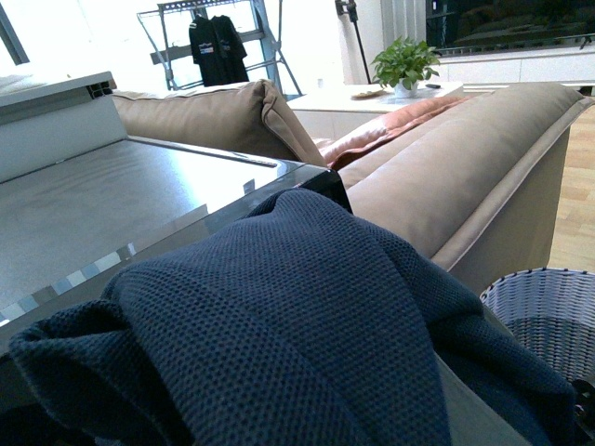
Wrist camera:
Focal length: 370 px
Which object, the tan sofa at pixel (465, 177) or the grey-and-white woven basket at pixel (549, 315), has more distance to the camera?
grey-and-white woven basket
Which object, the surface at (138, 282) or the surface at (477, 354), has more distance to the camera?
surface at (477, 354)
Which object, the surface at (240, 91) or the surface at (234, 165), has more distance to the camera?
surface at (240, 91)
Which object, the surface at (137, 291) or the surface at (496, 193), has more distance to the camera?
surface at (496, 193)
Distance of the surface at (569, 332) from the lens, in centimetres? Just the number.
72.5
